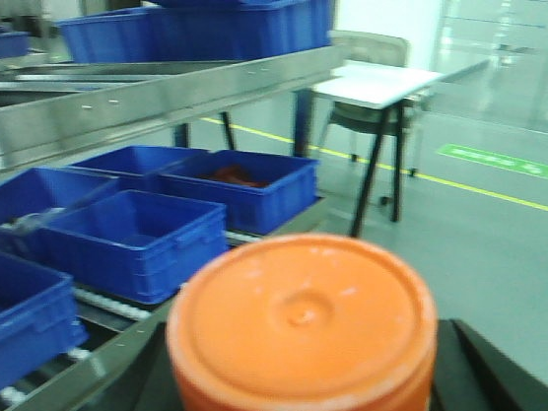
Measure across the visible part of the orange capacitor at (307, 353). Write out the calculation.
Real size ~ 4.9 cm
Edges: (170, 353), (436, 353)
Apparent size = 436 - 170 = 266 px
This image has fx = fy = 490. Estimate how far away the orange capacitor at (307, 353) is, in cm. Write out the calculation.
Depth = focal length * real size / apparent size = 490 * 4.9 / 266 = 9.0 cm
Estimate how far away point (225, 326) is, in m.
0.087
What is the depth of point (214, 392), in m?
0.075
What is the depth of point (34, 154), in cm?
83.0
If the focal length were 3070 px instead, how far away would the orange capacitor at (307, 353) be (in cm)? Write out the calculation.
Depth = focal length * real size / apparent size = 3070 * 4.9 / 266 = 56.6 cm
